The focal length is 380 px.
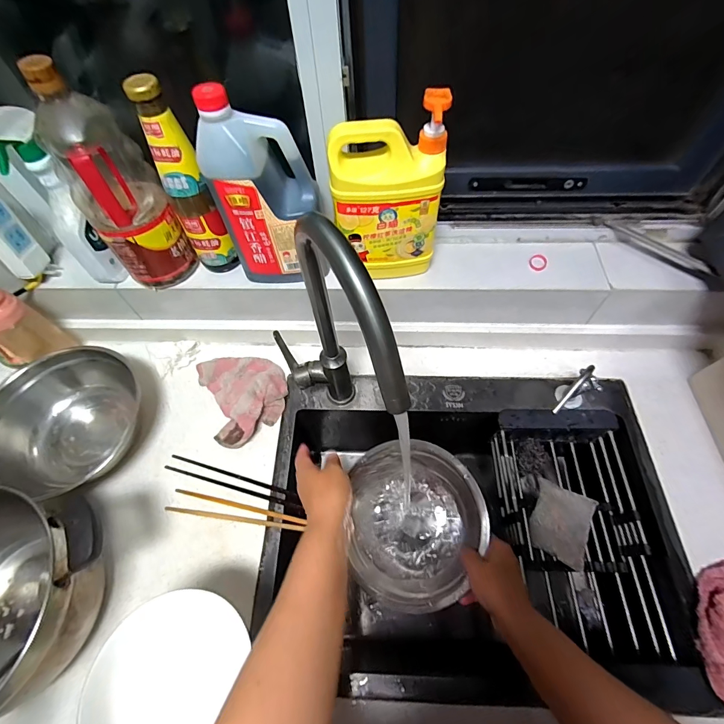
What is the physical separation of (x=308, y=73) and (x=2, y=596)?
0.774 metres

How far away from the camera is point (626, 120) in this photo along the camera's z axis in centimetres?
55.0

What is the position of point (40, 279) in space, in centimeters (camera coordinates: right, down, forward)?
(-51.5, -13.1, 60.6)

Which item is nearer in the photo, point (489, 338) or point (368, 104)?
point (368, 104)

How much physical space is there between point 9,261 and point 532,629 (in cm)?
82.5

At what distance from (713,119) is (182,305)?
861 millimetres

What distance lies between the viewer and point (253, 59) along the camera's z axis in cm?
51.5

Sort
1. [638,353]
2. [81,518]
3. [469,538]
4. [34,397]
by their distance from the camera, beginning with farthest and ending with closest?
[638,353], [34,397], [469,538], [81,518]

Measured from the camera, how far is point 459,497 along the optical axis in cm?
53.0

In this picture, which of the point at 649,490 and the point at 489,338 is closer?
the point at 649,490

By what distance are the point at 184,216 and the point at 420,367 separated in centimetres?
43.2

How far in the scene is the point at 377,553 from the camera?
0.532 metres

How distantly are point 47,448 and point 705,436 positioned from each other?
103.0 cm

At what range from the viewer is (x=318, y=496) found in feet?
1.339

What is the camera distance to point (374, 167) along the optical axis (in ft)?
1.490

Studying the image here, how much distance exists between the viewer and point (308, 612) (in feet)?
1.037

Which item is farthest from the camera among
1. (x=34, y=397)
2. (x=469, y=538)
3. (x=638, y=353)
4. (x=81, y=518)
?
(x=638, y=353)

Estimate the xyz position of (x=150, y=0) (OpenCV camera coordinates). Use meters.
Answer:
(-0.861, -1.476, 1.547)

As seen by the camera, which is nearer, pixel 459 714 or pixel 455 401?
pixel 459 714

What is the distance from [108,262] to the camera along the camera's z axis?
0.580 metres

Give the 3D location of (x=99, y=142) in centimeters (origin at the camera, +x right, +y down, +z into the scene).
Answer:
(-30.7, -25.7, 44.4)

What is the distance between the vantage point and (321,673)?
29.3cm

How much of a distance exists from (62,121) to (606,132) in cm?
71.1
